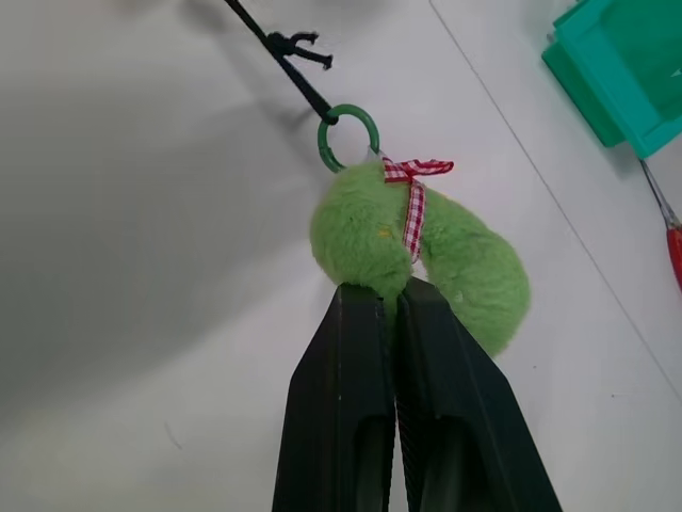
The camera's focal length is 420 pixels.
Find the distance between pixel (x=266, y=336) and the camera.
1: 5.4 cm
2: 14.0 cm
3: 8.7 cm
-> 2: 14.0 cm
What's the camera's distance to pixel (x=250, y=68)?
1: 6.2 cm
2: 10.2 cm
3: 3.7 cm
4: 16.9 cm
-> 4: 16.9 cm
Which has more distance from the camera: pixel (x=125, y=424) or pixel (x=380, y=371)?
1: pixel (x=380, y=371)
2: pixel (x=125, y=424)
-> 2: pixel (x=125, y=424)
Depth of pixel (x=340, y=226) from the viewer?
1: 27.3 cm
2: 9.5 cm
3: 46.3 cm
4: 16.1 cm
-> 2: 9.5 cm
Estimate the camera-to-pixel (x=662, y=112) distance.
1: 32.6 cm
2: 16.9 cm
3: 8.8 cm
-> 1: 32.6 cm
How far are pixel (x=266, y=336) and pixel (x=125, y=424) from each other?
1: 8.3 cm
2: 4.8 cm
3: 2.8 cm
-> 2: 4.8 cm
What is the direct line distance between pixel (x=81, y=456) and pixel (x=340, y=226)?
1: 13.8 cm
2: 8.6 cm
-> 2: 8.6 cm
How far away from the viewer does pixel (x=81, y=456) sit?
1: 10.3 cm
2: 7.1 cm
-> 1: 10.3 cm
